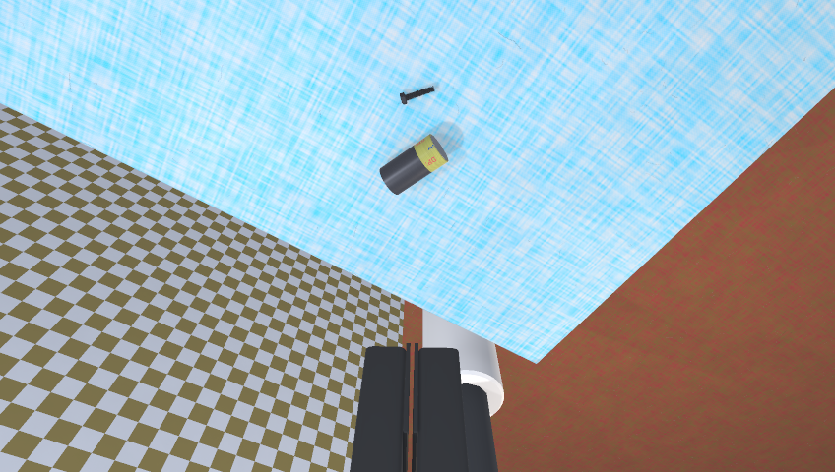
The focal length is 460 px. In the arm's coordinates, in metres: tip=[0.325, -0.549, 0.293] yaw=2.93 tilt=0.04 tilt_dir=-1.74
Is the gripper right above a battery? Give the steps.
Battery: at (414, 164)
Spot straight below the gripper: (418, 93)
Offset right in the picture: about -0.003 m
Offset up in the picture: about -0.049 m
Picture right, in the arm's axes = (cos(yaw), sin(yaw)) = (cos(2.93), sin(2.93)) = (-0.978, 0.210)
Picture up, in the arm's axes = (-sin(yaw), cos(yaw)) = (-0.210, -0.978)
Move = offset right * picture right + offset up * picture up = -0.003 * (-0.978, 0.210) + (-0.049) * (-0.210, -0.978) = (0.013, 0.047) m
Goal = tip + move = (0.325, -0.549) + (0.013, 0.047) = (0.338, -0.502) m
Length of the move = sqrt(0.013^2 + 0.047^2) = 0.049 m
Lined up (within 0.02 m)? 0.049 >= 0.02, so no
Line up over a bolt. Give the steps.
Bolt: at (416, 94)
Spot straight below the gripper: (418, 93)
Offset right in the picture: about -0.003 m
Offset up in the picture: about -0.001 m
Picture right, in the arm's axes = (cos(yaw), sin(yaw)) = (cos(2.93), sin(2.93)) = (-0.978, 0.210)
Picture up, in the arm's axes = (-sin(yaw), cos(yaw)) = (-0.210, -0.978)
Move = offset right * picture right + offset up * picture up = -0.003 * (-0.978, 0.210) + (-0.001) * (-0.210, -0.978) = (0.003, 0.000) m
Goal = tip + move = (0.325, -0.549) + (0.003, 0.000) = (0.328, -0.549) m
Length of the move = sqrt(0.003^2 + 0.000^2) = 0.003 m
Lined up already (within 0.02 m)? 0.003 < 0.02, so yes
